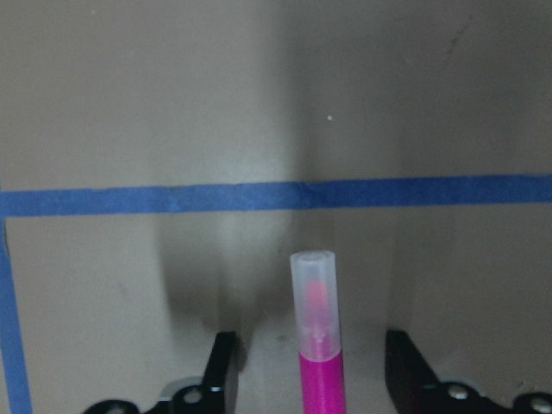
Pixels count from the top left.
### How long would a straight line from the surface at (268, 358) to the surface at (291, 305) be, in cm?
roughly 2.3 cm

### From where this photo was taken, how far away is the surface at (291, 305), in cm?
roughly 15.0 cm

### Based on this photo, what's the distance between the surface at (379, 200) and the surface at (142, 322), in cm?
roughly 10.1 cm

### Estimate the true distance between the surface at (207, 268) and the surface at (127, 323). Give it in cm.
roughly 4.0 cm

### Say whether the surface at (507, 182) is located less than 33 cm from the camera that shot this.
yes

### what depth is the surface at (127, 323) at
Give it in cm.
roughly 15.6 cm

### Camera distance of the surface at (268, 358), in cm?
roughly 15.4 cm

